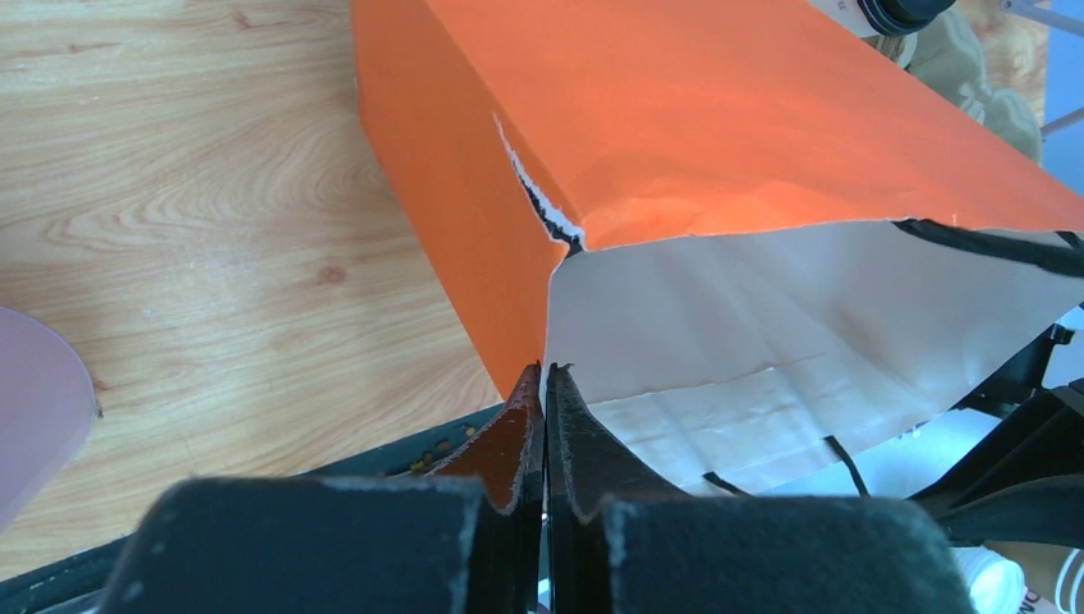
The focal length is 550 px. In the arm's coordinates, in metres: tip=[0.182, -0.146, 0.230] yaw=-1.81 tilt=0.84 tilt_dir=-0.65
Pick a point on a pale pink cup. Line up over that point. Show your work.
Pale pink cup: at (46, 386)
Spot straight below the gripper: (405, 293)
Error right in the picture ≈ -0.180 m
Error up in the picture ≈ -0.040 m
Picture right, in the arm's axes = (cos(yaw), sin(yaw)) = (cos(-1.81), sin(-1.81)) = (-0.237, -0.972)
Picture up, in the arm's axes = (-sin(yaw), cos(yaw)) = (0.972, -0.237)
Move = error right × picture right + error up × picture up = -0.180 × (-0.237, -0.972) + (-0.040) × (0.972, -0.237) = (0.004, 0.184) m
Goal = tip + move = (0.182, -0.146) + (0.004, 0.184) = (0.186, 0.038) m
Distance to move = √(0.004² + 0.184²) = 0.184 m
Lined up before the move (within 0.02 m)? 0.184 ≥ 0.02, so no
